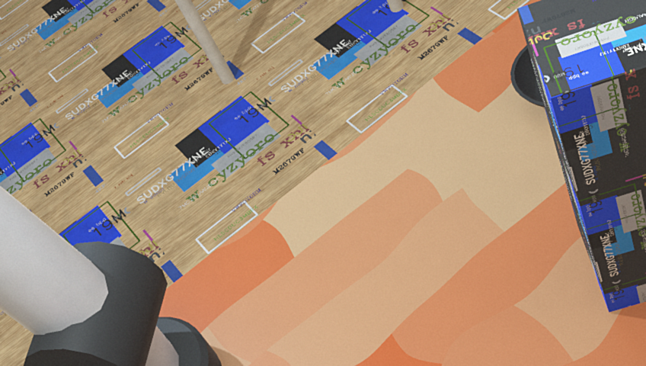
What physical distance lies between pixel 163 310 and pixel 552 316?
0.988 ft

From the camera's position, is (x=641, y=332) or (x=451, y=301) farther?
(x=451, y=301)

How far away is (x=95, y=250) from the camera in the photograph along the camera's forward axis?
0.720m

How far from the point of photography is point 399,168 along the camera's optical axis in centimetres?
86.3

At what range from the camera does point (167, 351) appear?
2.478ft

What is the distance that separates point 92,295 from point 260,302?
168 millimetres

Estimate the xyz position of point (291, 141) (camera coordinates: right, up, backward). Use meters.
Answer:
(-0.061, 0.080, -2.117)

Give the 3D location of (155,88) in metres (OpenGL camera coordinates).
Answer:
(-0.358, 0.203, -2.363)

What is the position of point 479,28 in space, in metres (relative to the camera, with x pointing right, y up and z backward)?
(0.304, 0.299, -2.139)

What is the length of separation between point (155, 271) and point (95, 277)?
0.048 m

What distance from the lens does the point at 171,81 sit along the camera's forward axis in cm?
235.9

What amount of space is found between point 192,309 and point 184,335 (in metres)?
0.062

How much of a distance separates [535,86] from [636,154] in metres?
0.258

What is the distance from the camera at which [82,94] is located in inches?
95.95

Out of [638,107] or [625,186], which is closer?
[638,107]

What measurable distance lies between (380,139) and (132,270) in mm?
259

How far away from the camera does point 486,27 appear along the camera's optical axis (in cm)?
213.5

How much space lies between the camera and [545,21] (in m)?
0.608

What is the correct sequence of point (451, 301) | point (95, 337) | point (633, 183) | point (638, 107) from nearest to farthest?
point (638, 107)
point (633, 183)
point (95, 337)
point (451, 301)

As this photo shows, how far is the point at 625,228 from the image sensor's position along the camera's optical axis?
0.658 m

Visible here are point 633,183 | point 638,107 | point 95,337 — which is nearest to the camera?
point 638,107

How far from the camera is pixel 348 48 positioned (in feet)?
7.325
